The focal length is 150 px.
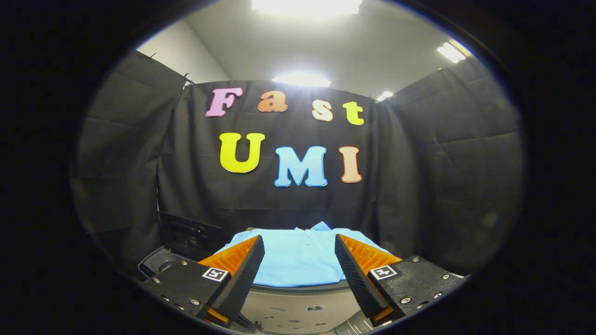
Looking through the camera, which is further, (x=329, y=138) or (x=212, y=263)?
(x=329, y=138)

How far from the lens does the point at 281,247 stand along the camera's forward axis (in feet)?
1.056

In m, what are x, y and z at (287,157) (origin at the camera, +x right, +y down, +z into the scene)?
(-0.101, -0.125, 1.016)

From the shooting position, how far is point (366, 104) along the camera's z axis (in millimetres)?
1161

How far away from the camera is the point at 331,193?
1012mm

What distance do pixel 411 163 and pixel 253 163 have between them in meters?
1.035

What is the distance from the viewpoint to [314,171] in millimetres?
1017

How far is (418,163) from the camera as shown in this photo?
2.390 ft

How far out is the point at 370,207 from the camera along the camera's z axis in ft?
3.313

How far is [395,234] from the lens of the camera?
2.540 feet

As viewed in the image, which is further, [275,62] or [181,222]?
[275,62]

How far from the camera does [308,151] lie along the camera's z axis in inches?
40.40

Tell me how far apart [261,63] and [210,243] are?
274.1 cm

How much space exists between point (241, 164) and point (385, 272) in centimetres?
102.1

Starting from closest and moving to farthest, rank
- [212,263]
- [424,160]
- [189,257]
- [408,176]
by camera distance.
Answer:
[212,263] → [189,257] → [424,160] → [408,176]

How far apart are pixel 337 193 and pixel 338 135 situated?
479mm

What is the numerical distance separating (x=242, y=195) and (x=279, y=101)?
0.838 metres

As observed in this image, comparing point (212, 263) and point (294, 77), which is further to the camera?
point (294, 77)

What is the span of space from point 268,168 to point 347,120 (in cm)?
73.7

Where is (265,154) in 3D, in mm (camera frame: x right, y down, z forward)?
(-250, -151, 1009)

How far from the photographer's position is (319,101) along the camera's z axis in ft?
3.621

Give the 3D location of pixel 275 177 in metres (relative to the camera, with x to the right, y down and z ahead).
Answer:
(-0.177, 0.029, 1.003)

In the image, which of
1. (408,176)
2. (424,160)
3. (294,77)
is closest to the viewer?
(424,160)
